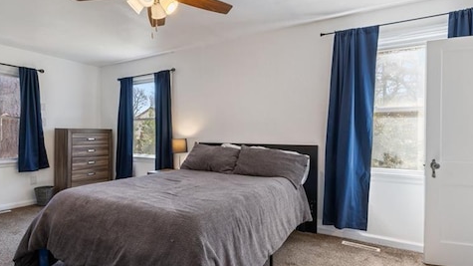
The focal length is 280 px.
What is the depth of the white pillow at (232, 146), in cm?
359.8
